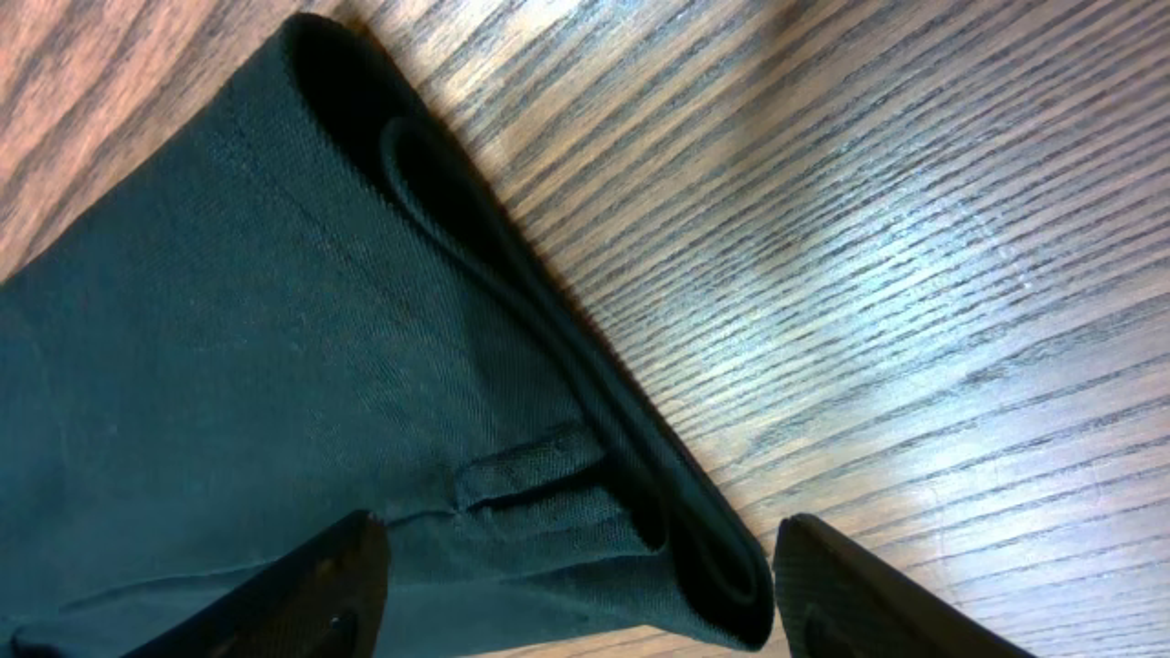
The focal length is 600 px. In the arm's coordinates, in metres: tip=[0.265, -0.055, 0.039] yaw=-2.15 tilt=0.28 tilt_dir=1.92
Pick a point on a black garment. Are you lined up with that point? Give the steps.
Black garment: pixel (298, 353)
Going straight down, the gripper lands at: (616, 360)
Offset right in the picture ≈ -0.072 m
Offset up in the picture ≈ -0.002 m
Picture right, in the arm's axes = (cos(yaw), sin(yaw)) = (cos(-2.15), sin(-2.15)) = (-0.547, -0.837)
Picture up, in the arm's axes = (-sin(yaw), cos(yaw)) = (0.837, -0.547)
Move = offset right × picture right + offset up × picture up = -0.072 × (-0.547, -0.837) + (-0.002) × (0.837, -0.547) = (0.038, 0.061) m
Goal = tip + move = (0.265, -0.055) + (0.038, 0.061) = (0.303, 0.006) m
Length of the move = √(0.038² + 0.061²) = 0.072 m
Lined up (within 0.02 m)? 0.072 ≥ 0.02, so no
